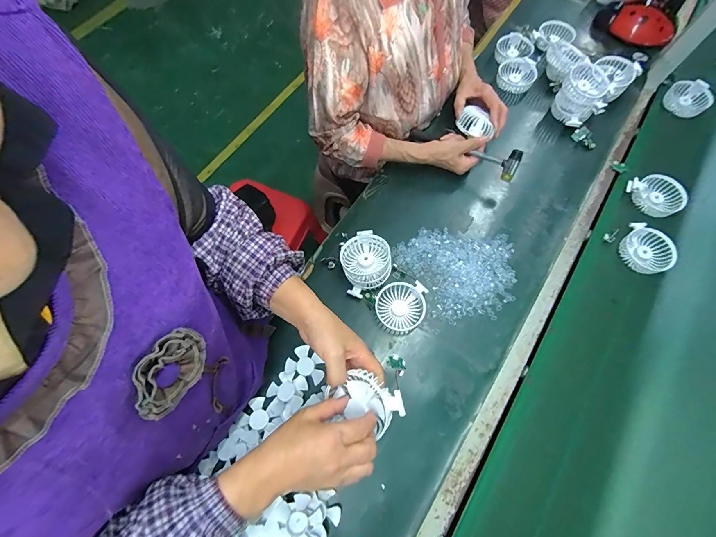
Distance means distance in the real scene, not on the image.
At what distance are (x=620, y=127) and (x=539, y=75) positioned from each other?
0.778 ft

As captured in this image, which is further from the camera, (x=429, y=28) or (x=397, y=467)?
(x=429, y=28)

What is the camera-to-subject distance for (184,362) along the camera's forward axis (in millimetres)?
293

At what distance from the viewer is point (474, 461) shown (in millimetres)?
535

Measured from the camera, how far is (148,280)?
25.0 cm

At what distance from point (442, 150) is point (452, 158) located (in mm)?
25

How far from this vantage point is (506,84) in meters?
0.821

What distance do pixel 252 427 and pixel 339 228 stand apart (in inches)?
15.90

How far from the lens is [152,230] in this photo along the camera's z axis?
0.240 m

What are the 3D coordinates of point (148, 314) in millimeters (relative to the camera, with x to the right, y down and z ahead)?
(-167, 36, 258)

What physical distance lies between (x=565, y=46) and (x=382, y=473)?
105.6cm

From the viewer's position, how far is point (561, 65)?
804 millimetres

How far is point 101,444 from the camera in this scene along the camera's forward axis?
0.785ft

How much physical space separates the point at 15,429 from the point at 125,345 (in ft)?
0.239

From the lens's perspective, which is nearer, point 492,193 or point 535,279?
point 535,279

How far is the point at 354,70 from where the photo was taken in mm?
581

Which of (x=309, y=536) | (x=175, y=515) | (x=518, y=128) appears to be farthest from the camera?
(x=518, y=128)

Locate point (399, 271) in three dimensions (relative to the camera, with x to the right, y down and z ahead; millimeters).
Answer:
(83, 5, 638)

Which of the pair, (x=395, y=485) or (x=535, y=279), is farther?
(x=535, y=279)

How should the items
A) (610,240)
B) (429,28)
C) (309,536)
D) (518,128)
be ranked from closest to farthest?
(309,536) → (429,28) → (610,240) → (518,128)

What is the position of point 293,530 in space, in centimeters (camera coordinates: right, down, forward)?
(-9.5, 38.9, 47.9)

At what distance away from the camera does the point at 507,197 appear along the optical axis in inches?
28.21

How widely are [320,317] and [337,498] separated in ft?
1.063
